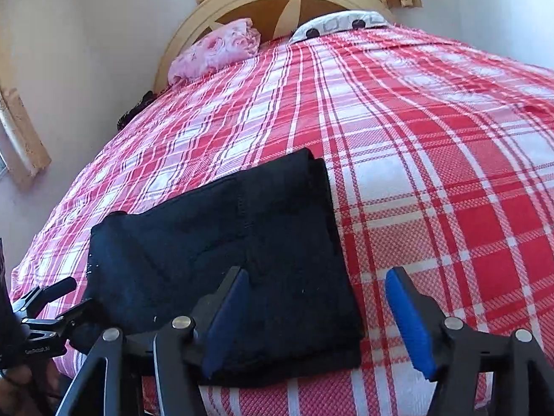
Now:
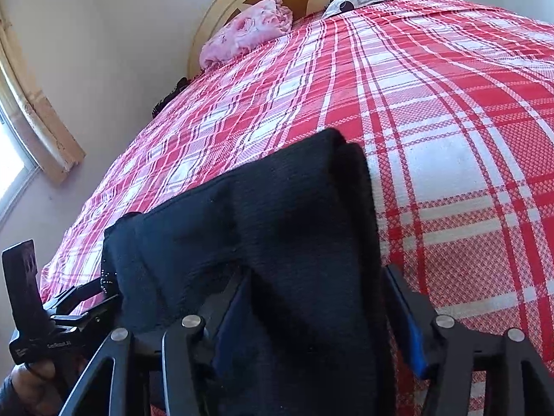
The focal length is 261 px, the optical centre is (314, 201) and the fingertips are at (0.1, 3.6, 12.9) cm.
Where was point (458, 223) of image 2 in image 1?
[391, 214]
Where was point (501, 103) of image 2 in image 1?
[432, 132]
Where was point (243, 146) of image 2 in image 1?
[221, 161]
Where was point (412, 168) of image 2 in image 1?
[359, 178]
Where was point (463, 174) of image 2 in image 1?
[397, 182]
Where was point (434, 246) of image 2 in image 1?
[375, 229]
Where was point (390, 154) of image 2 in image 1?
[343, 169]
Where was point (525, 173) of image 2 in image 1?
[443, 182]
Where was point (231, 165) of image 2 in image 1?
[211, 176]
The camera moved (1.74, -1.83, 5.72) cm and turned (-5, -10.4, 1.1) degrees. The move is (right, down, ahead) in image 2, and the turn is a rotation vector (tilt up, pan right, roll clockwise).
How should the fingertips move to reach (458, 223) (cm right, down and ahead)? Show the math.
In image 1: (391, 214)
Lens distortion: large, but it mostly cancels out here
Corrected for the turn = (391, 214) rotated by (5, 10.4, -1.1) degrees = (446, 189)
Disparity in y = 189 - 223 = -34 px
Pixels from centre = 189 - 201 = -12 px
Depth = (focal length × move down - pixels from centre × move ahead) / disparity = (261 × (-1.83) - (-12) × 5.72) / (-34) = (-477.63 - (-68.64)) / (-34) = -408.99 / (-34) = 12.0 cm
Right of the camera ≈ 7.4 cm
Down from the camera ≈ 1.1 cm
Offset = (right, down, depth) - fingertips = (7.4, 1.1, 12.0) - (0.1, 3.6, 12.9) = (7.3, -2.5, -0.9) cm
Would closing now pinch that exact spot? no
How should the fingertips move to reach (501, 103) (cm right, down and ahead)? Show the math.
In image 1: (432, 132)
Lens distortion: too large to triangulate
Depth ≈ 14.6 cm
Right of the camera ≈ 13.9 cm
Down from the camera ≈ -7.3 cm
Offset = (right, down, depth) - fingertips = (13.9, -7.3, 14.6) - (0.1, 3.6, 12.9) = (13.8, -10.9, 1.7) cm
Would closing now pinch that exact spot? no
